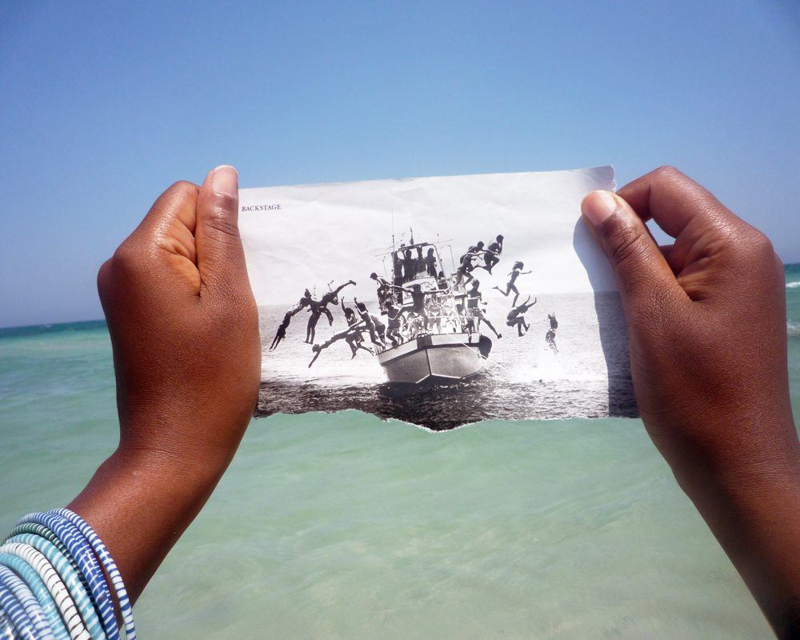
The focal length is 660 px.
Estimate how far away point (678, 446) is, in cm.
25.6
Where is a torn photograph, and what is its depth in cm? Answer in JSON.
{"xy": [438, 298], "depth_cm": 34.4}
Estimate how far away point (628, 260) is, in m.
0.276
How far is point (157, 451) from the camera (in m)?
0.257
